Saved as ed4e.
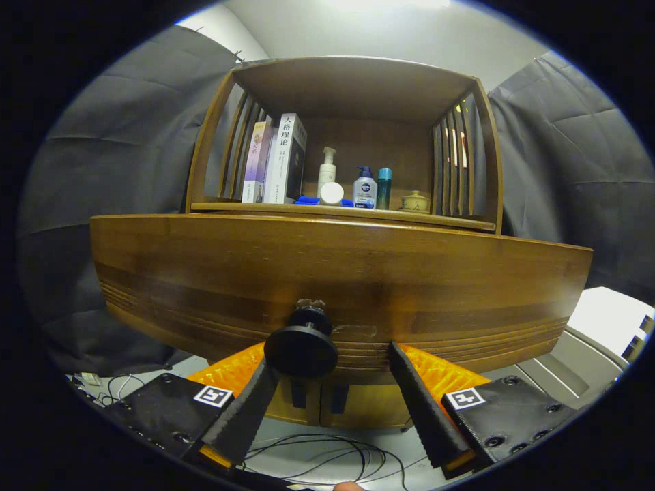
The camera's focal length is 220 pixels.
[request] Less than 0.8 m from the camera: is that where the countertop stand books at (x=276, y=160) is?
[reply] Yes.
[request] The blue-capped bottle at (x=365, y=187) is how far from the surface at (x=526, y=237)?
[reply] 0.95 m.
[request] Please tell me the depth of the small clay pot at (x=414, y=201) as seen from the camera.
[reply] 0.55 m.
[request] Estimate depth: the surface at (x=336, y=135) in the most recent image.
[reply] 0.65 m.
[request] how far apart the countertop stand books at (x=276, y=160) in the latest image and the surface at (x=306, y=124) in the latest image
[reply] 0.33 m.
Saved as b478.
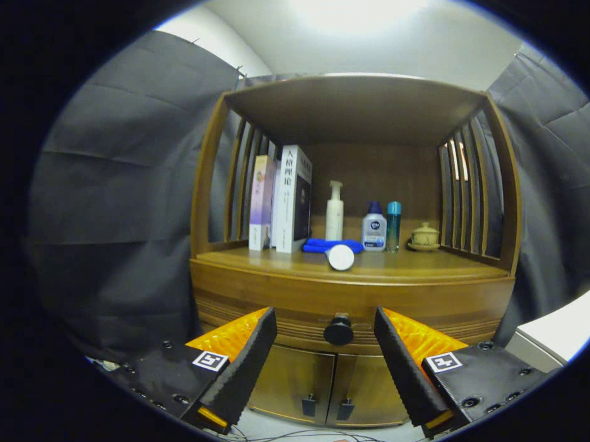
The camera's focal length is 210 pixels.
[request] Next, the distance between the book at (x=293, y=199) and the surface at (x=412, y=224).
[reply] 0.37 m.
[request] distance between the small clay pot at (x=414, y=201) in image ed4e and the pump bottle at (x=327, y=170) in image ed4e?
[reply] 0.25 m.
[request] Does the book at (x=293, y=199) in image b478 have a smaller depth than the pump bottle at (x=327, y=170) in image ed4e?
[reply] Yes.
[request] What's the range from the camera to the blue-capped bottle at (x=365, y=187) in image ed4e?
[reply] 0.55 m.
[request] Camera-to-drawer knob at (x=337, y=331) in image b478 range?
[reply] 0.20 m.
